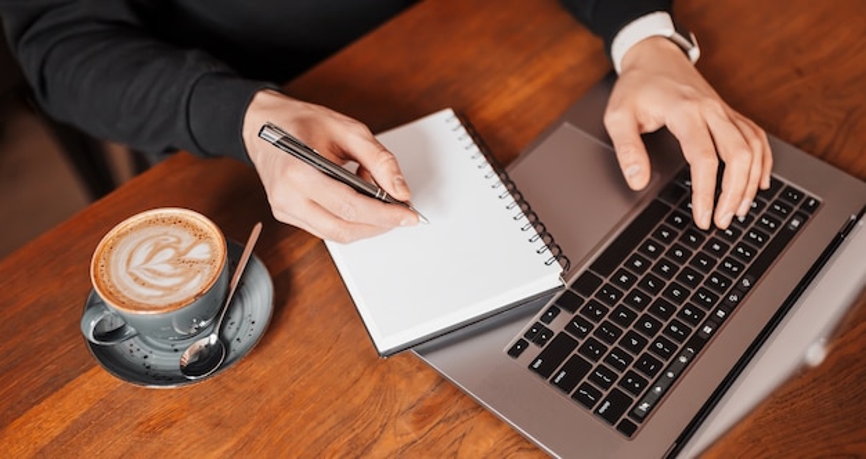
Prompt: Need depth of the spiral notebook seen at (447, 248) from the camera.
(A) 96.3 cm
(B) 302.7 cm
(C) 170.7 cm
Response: (A) 96.3 cm

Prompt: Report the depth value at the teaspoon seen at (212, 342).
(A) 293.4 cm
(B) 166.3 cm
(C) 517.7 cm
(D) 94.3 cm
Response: (D) 94.3 cm

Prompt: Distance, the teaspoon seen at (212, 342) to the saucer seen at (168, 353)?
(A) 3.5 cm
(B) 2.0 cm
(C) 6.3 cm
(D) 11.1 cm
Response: (A) 3.5 cm

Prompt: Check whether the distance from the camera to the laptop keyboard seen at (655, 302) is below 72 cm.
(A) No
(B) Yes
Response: (A) No

